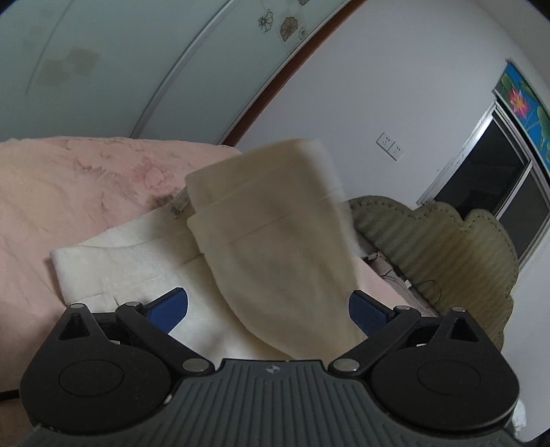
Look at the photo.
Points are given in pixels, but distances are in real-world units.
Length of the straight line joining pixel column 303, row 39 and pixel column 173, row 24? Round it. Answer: Roughly 43 in.
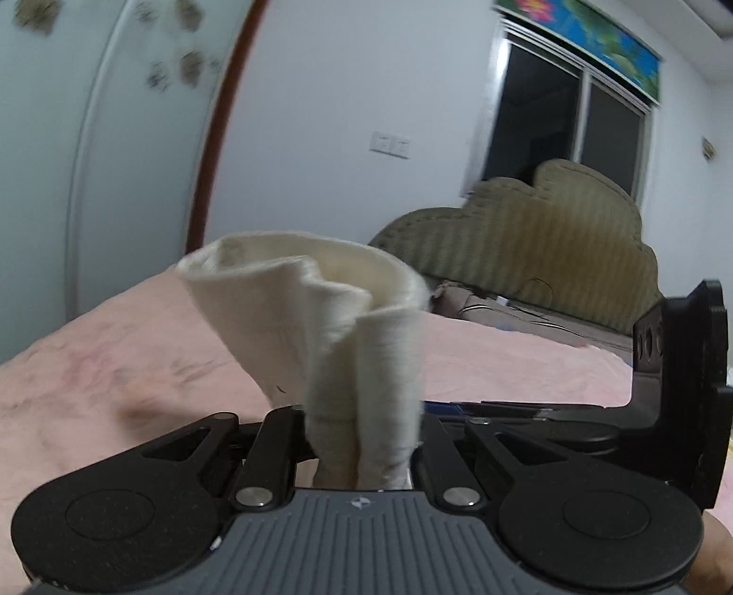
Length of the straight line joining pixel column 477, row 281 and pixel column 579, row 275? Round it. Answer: Roughly 24 in.
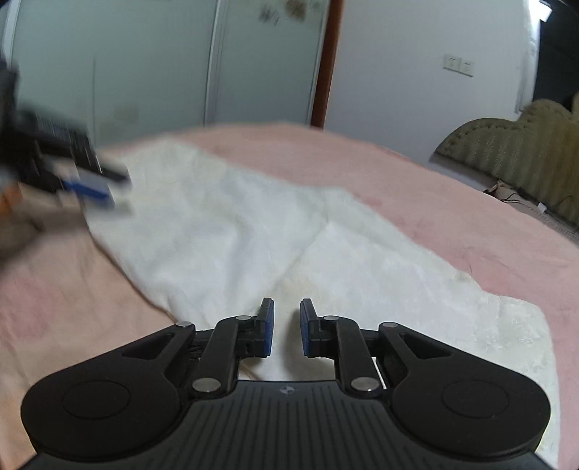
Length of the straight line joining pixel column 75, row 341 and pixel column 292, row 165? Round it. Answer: Roughly 17 in.
